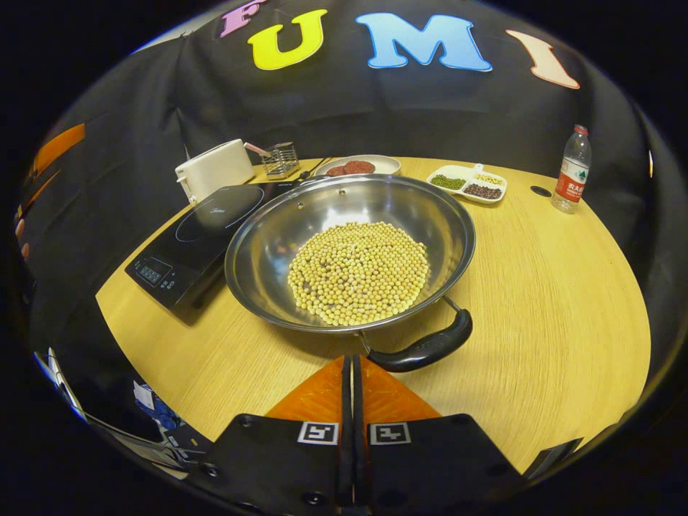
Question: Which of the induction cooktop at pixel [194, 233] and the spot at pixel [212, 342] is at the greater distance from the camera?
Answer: The induction cooktop at pixel [194, 233]

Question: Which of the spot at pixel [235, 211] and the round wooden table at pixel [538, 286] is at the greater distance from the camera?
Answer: The spot at pixel [235, 211]

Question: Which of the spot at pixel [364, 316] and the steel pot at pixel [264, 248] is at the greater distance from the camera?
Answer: The steel pot at pixel [264, 248]

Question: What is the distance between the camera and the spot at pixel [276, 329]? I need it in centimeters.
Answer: About 23.3 centimeters

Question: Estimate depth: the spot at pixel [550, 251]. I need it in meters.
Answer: About 0.249 meters

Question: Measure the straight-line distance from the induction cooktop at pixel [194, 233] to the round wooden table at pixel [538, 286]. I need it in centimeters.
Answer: About 52.8 centimeters

